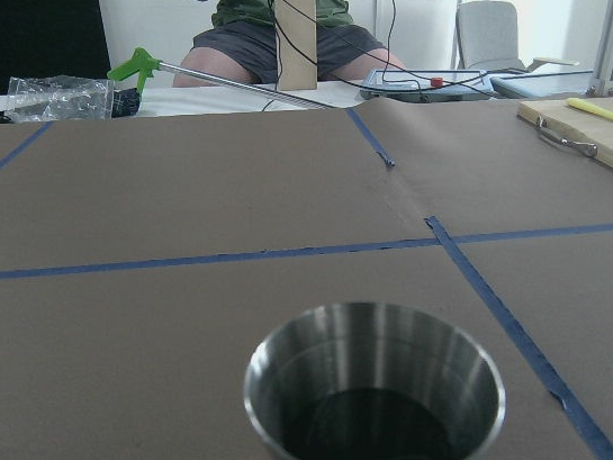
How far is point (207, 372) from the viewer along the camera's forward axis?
0.27 m

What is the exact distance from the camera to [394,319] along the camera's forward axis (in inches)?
6.41

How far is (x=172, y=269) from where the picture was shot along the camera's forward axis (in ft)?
1.19

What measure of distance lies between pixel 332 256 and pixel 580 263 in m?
0.17

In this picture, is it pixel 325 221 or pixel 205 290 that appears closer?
pixel 205 290

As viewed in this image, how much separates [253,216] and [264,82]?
1192 millimetres

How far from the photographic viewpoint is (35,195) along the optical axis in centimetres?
48.8

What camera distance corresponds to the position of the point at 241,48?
1495 millimetres

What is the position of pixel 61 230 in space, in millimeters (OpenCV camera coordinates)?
(-195, 0, 421)

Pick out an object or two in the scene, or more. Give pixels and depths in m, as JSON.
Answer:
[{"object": "cup", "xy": [373, 399], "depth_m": 0.170}, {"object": "seated person", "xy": [248, 7], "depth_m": 1.590}]

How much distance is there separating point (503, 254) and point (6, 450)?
31.2cm

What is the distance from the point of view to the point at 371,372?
0.17 metres

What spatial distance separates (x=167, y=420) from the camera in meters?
0.24

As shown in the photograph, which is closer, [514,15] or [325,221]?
[325,221]

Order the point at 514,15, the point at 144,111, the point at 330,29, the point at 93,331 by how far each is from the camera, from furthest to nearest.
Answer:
the point at 514,15 > the point at 330,29 > the point at 144,111 > the point at 93,331

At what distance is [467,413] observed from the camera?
15.0 cm

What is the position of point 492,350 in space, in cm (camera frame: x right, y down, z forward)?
(9.9, 6.4, 27.7)

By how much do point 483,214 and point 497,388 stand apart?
0.31 meters
